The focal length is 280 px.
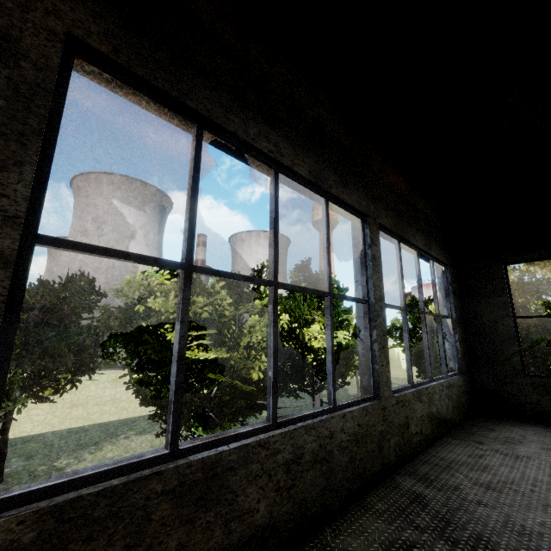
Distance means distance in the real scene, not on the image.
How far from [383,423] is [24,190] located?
4.21m

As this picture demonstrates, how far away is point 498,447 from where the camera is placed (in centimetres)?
452

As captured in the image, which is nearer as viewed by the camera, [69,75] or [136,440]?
[69,75]

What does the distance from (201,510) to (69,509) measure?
80cm

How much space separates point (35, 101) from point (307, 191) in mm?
2575

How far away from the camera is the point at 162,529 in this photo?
5.40 feet

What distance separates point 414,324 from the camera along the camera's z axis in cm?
2445

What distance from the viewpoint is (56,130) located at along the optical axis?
1.64m

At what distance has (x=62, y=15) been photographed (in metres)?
1.70

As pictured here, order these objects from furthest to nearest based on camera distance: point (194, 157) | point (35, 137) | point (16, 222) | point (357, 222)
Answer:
1. point (357, 222)
2. point (194, 157)
3. point (35, 137)
4. point (16, 222)

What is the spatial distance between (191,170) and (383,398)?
142 inches

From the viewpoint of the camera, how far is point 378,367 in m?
3.74

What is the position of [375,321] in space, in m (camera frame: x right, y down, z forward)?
(1.41, 0.65, 3.88)

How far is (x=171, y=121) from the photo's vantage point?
7.95 ft

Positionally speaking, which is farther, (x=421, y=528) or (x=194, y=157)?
(x=421, y=528)

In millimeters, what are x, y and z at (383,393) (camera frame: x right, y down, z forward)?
(1456, 1595, 3713)

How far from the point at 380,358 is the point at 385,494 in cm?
152

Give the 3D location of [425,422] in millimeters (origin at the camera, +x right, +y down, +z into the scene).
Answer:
(2467, 2410, 4523)

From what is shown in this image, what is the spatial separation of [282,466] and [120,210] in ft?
247

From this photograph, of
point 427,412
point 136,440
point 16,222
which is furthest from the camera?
point 136,440

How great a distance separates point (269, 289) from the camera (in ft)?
8.93

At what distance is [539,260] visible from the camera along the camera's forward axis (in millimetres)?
6328

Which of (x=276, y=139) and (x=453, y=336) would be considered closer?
(x=276, y=139)
